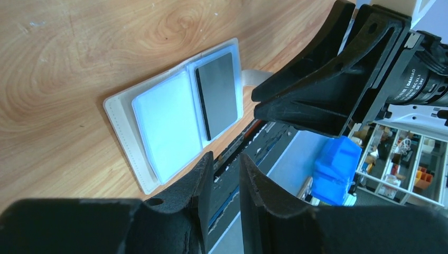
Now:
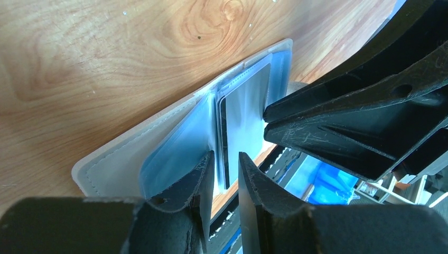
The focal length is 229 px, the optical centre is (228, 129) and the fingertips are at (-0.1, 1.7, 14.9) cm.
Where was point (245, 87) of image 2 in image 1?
[214, 65]
